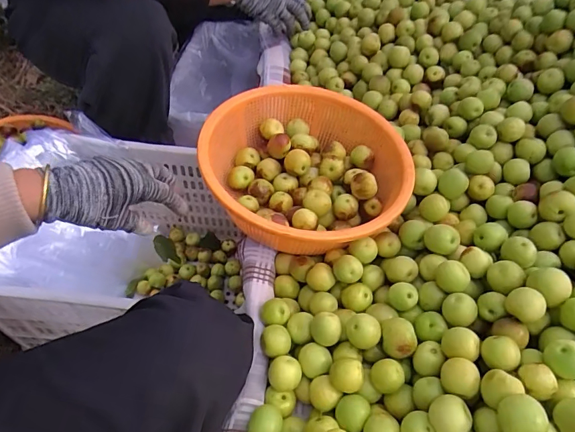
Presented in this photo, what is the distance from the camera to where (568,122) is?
0.532 m

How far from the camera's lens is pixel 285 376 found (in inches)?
16.49

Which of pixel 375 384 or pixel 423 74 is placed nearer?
pixel 375 384

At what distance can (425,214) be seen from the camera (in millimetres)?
531

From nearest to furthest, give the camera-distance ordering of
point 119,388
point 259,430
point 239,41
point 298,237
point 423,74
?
point 119,388 → point 259,430 → point 298,237 → point 423,74 → point 239,41

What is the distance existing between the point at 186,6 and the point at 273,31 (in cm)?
18.0

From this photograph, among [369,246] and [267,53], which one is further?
[267,53]

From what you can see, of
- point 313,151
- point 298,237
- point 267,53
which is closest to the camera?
point 298,237

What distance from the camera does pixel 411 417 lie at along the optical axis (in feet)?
1.224

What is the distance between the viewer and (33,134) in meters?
0.829

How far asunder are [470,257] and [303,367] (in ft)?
0.685

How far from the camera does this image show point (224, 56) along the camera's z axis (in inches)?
50.71

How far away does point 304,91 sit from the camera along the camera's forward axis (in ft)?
1.987

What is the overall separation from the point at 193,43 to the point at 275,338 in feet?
3.271

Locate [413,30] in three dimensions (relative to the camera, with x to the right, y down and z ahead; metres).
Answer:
(0.220, -0.322, 0.740)

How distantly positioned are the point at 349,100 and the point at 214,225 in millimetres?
491

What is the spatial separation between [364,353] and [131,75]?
25.71 inches

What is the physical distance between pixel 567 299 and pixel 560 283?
0.016 m

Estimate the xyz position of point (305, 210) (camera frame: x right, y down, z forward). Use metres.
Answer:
(0.022, -0.007, 0.516)

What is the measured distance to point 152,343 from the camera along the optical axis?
36.6 cm

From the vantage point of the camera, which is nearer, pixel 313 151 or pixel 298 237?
pixel 298 237

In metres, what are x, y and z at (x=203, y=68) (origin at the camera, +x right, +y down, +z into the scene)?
(-0.228, -0.399, 1.153)

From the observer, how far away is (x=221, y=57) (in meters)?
1.296
